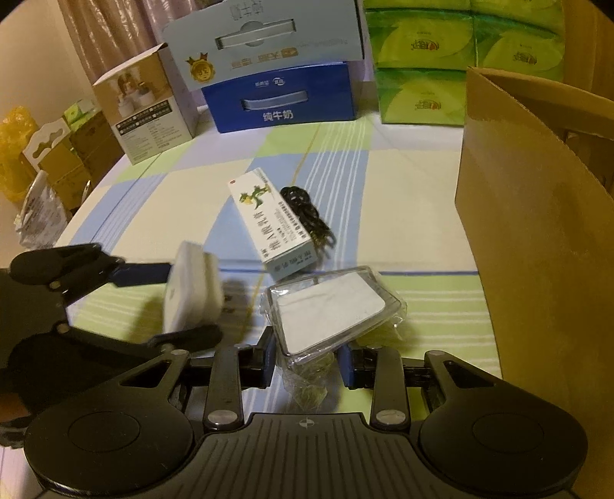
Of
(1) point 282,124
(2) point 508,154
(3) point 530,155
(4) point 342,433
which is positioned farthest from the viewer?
(1) point 282,124

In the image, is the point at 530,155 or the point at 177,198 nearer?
the point at 530,155

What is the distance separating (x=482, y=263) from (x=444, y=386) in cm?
14.6

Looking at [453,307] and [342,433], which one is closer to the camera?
[342,433]

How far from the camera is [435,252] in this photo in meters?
0.210

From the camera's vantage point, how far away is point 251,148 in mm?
367

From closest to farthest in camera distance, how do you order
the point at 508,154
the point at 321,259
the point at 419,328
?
1. the point at 508,154
2. the point at 419,328
3. the point at 321,259

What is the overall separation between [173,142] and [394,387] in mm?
512

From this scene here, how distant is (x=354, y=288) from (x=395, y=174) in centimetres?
18.3

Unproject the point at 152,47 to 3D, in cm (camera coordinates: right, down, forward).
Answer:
(-78.8, -112.1, 99.4)

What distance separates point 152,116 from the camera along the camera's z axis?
15.18 inches

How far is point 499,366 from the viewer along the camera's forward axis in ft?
0.476

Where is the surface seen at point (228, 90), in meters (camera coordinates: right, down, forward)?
(-0.116, -0.261, 0.361)

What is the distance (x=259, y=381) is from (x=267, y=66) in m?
0.389

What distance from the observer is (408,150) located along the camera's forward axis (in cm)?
29.9

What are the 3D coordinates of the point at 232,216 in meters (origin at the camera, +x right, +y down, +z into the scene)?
(-0.075, -0.050, 0.284)

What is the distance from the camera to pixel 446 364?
0.266ft

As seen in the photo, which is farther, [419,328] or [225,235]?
[225,235]

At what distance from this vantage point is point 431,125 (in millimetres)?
328

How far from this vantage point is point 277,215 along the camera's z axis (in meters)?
0.229

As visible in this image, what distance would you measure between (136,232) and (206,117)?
0.321 meters

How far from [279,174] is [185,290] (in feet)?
0.640

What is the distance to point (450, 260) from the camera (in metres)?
0.202
